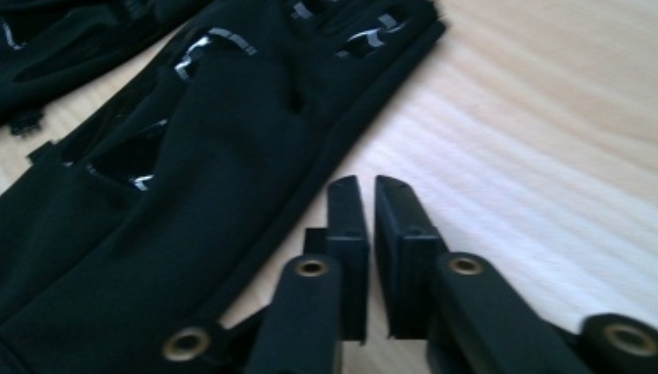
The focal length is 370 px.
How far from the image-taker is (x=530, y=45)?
14.3 cm

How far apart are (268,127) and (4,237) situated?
0.085m

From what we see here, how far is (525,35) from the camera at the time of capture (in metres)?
0.146

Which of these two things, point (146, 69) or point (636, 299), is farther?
point (146, 69)

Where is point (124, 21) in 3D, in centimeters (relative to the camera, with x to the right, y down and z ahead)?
(-9.8, -7.9, 17.7)

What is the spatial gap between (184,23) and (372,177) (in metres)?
0.122

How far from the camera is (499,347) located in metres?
0.048

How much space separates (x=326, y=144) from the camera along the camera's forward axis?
0.115 m

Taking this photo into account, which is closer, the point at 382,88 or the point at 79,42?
the point at 382,88

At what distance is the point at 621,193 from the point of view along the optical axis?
0.114 metres

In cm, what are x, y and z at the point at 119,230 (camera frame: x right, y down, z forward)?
(-5.7, 1.2, 10.1)

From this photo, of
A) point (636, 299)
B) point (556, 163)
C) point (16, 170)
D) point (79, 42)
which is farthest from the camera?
point (79, 42)

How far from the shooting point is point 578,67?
136 millimetres

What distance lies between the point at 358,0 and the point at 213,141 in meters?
0.095

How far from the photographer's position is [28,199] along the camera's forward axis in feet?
0.390

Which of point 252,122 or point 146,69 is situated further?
point 146,69

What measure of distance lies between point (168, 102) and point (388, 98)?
0.079 m

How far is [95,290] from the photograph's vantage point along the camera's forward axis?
96 millimetres

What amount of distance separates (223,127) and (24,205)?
0.223ft

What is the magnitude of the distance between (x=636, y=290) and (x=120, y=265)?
13.9 cm

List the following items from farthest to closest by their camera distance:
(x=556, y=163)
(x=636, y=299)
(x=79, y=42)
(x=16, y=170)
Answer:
(x=79, y=42) → (x=16, y=170) → (x=556, y=163) → (x=636, y=299)

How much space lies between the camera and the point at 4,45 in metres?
0.179

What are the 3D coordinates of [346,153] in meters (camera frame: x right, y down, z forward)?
(0.006, -0.012, 0.128)
